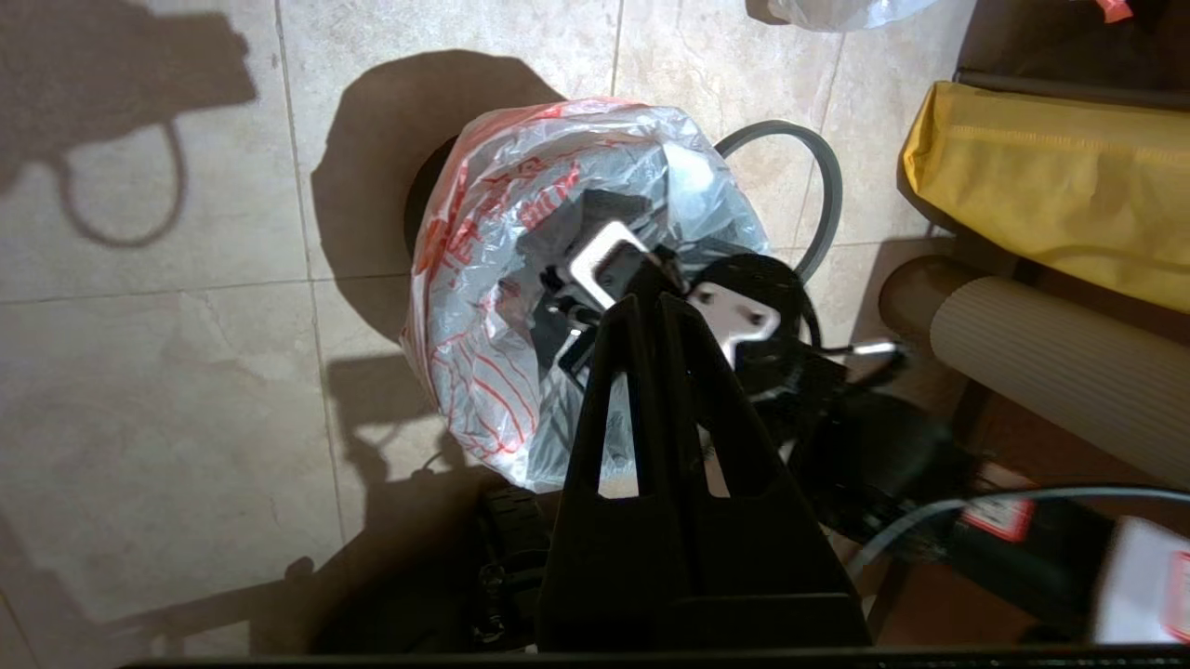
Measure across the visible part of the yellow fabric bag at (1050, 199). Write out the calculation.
Actual span ≈ 19.4 cm
Opposite edges: (1042, 263), (1063, 100)
Apparent span = √((1063 − 1042)² + (263 − 100)²) = 164 px
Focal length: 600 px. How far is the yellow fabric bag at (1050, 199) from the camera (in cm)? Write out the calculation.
Depth = focal length × actual span ÷ apparent span = 600 × 19.4 ÷ 164 = 71.0 cm
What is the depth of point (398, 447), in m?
0.71
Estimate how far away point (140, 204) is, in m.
0.50
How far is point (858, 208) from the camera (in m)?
0.84
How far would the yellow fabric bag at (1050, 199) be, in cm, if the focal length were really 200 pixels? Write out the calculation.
Depth = focal length × actual span ÷ apparent span = 200 × 19.4 ÷ 164 = 23.7 cm
